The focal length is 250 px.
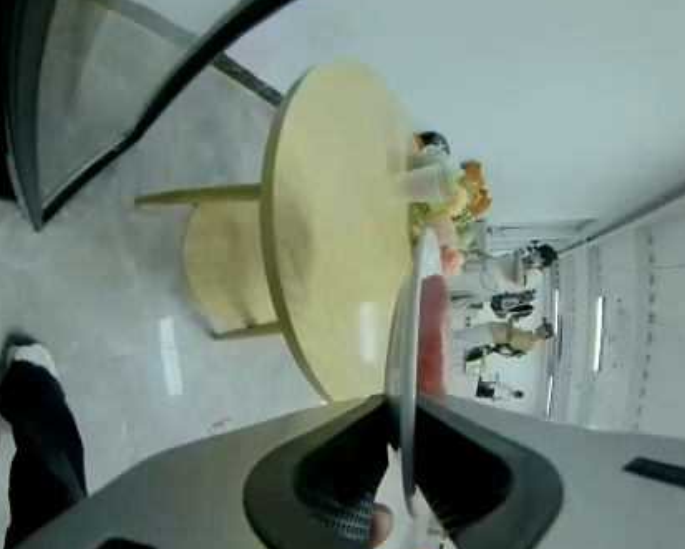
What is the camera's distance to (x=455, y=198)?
44.9 centimetres

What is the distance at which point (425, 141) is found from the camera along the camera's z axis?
3.809 feet

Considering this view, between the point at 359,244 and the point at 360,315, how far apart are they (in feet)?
0.261

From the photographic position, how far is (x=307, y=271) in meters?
0.202

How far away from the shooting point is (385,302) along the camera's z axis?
32.9 cm

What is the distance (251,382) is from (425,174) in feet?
3.160

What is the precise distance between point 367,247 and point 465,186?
31.9 centimetres

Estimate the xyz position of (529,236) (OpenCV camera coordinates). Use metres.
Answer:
(2.842, -0.595, 3.133)

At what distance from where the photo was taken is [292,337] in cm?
18.4

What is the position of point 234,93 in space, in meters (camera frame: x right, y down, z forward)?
(-0.467, -0.727, 0.878)

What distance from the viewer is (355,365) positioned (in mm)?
249

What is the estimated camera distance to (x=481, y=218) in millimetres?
2656

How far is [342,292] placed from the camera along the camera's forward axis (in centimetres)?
24.2

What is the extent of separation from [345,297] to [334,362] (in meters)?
0.063

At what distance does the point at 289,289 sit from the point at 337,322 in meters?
0.068

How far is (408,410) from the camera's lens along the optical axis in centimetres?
9.1

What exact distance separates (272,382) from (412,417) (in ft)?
3.542

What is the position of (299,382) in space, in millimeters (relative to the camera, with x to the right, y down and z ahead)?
(-217, 514, 1160)
